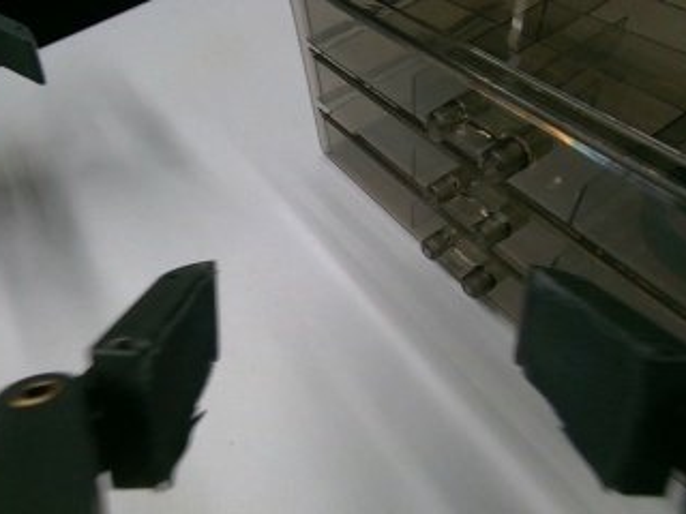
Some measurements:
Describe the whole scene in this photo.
A see-through, smoky plastic unit with stacked drawers and small round knobs stands on a plain white surface. Two dark gripper fingers reach in from the lower left and lower right. Soft shadows fall across the white surface on the left, and the top left corner is dark.
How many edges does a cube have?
Twelve
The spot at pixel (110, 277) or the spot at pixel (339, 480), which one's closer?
the spot at pixel (339, 480)
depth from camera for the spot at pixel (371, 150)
0.225 m
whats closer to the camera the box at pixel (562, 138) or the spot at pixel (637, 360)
the spot at pixel (637, 360)
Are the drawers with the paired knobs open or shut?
Shut
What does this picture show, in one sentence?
A robot's dark gripper fingers are held over a white surface beside a transparent, smoky plastic drawer unit.
